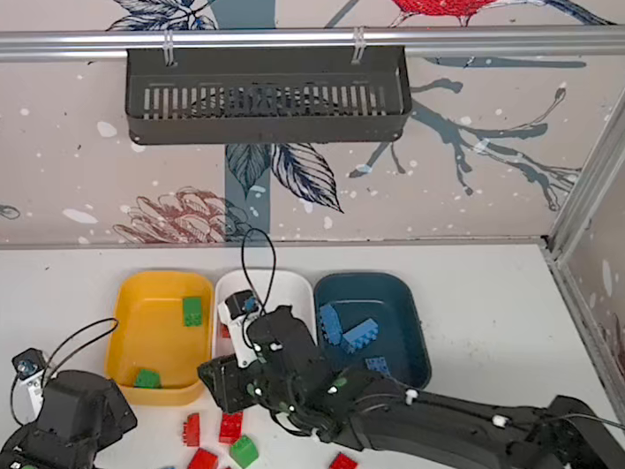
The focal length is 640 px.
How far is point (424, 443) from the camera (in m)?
0.588
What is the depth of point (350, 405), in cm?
64.9
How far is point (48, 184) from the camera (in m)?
1.174
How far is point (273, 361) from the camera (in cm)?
70.4
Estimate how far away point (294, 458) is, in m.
0.959
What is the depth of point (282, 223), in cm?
124.6
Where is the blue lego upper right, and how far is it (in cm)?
(332, 324), 107.2 cm
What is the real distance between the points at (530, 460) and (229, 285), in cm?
66.1
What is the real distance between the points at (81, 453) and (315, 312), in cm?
51.7
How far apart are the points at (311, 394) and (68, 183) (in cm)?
68.2
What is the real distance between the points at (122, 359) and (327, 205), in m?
0.489
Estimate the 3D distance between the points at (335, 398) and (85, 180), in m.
0.692
